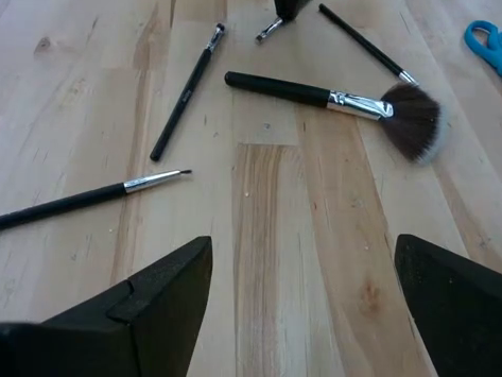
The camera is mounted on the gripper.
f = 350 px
During a right-to-left gripper sweep in the camera's view, is the brush near (409, 113) reached before or after the gripper's present spot? Answer: before
If a tape measure were stretched from the brush near (409, 113) to the long black thin-handled paintbrush near (187, 93), which way would it unroll in the image, right or left? Answer: left
